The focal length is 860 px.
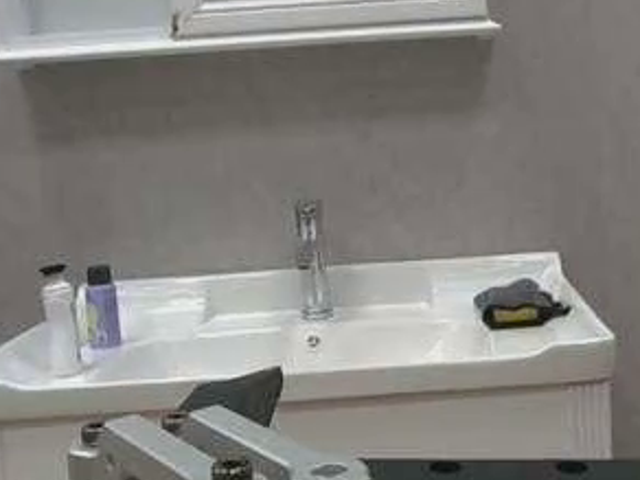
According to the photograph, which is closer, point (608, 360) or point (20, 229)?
point (608, 360)

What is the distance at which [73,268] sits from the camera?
1465 mm

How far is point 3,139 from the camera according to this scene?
146.1 centimetres

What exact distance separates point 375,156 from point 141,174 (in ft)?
1.25

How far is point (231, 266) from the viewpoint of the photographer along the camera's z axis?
4.738 ft

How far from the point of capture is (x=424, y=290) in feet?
4.52

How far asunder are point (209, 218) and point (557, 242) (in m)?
0.57

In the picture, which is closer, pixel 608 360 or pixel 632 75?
pixel 608 360

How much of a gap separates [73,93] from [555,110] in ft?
2.54

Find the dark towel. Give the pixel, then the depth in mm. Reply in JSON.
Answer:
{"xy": [518, 305], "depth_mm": 1180}

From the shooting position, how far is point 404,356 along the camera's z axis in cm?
118.8

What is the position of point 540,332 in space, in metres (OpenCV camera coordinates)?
(0.299, 0.125, 1.143)

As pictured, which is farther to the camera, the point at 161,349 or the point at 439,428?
the point at 161,349

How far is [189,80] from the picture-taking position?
1.40 meters

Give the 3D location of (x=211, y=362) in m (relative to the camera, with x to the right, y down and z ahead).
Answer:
(-0.149, 0.173, 1.265)

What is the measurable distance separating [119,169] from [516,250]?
0.66m

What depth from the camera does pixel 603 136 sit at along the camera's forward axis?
1323 millimetres

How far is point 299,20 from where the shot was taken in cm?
128.4
